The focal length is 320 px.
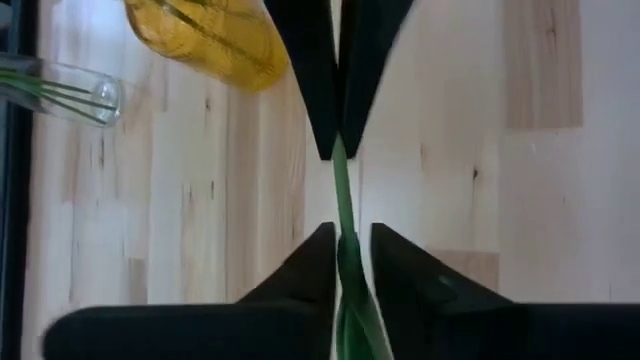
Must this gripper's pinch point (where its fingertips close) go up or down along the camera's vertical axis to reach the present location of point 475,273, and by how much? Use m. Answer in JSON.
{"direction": "down", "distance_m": 0.038}

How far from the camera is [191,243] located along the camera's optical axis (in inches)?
11.82

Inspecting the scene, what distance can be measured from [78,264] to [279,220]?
277 millimetres

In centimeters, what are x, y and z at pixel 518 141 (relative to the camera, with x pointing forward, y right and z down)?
(19.6, 11.9, -2.5)

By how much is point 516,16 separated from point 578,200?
0.386ft

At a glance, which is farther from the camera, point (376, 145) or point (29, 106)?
point (29, 106)

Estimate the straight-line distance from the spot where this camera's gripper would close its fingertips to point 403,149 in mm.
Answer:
131

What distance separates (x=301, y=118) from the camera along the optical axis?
258mm

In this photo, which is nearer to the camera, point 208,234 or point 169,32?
point 169,32

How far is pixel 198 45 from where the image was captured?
0.195 metres

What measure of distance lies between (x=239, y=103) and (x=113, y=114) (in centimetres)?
17.0

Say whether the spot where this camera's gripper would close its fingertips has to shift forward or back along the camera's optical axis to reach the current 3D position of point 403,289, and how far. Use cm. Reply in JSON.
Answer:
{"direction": "back", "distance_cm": 3.8}

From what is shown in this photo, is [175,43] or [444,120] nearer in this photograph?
[175,43]

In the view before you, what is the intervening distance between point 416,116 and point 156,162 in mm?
255

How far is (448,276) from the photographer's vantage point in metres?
0.069

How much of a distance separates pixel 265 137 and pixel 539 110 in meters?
0.195

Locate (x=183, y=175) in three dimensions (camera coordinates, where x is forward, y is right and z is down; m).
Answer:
(0.308, -0.133, -0.007)

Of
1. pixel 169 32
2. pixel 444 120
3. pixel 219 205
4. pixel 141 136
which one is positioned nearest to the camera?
pixel 169 32

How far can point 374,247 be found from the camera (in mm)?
94

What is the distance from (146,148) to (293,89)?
17.7 centimetres

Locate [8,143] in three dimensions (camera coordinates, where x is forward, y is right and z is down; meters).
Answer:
(0.408, -0.400, -0.050)

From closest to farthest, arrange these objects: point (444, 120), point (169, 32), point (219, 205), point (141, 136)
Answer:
point (169, 32), point (444, 120), point (219, 205), point (141, 136)

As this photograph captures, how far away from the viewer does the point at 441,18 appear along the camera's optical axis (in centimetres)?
21.8

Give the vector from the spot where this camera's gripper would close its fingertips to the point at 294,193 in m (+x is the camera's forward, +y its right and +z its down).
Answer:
(0.148, -0.033, -0.011)

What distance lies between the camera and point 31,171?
0.419 m

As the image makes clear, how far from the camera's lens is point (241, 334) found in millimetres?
35

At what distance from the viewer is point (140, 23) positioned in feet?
0.634
